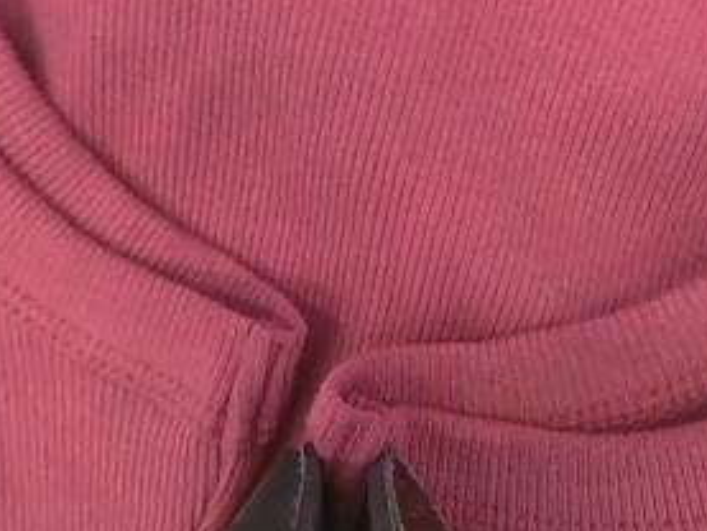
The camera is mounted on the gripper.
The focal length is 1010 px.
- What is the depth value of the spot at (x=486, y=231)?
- about 6.1 in
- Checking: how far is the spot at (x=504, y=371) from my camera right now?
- about 6.0 in
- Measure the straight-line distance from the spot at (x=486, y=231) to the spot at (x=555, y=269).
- about 0.5 in
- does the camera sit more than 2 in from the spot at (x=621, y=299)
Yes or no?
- yes
